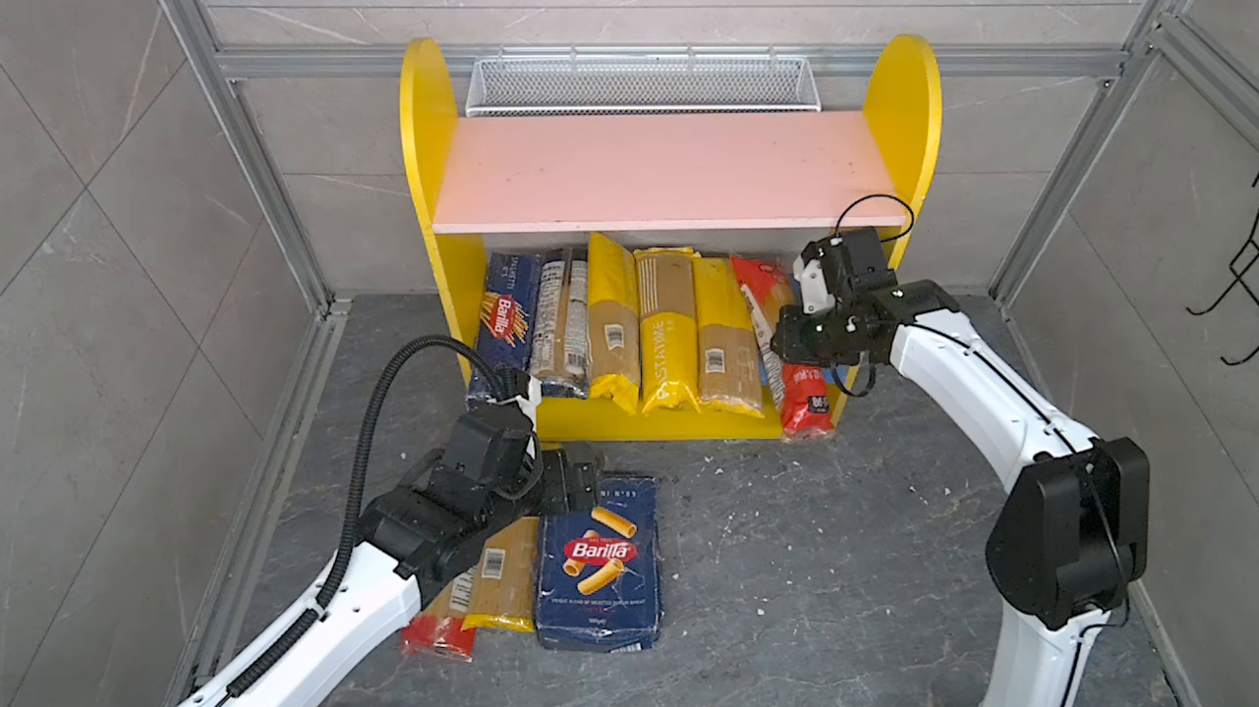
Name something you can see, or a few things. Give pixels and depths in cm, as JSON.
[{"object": "yellow Pastatime spaghetti bag", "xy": [668, 279], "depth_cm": 102.3}]
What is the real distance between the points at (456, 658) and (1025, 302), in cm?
107.8
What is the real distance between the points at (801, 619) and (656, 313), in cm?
43.0
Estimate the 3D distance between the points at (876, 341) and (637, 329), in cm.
36.6
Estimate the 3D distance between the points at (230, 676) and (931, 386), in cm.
57.2
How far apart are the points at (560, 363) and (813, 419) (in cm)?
31.9
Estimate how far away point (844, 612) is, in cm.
88.6
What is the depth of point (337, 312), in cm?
123.7
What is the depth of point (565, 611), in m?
0.827
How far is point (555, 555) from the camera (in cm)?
86.5
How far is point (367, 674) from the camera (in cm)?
83.9
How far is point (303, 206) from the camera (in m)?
1.134
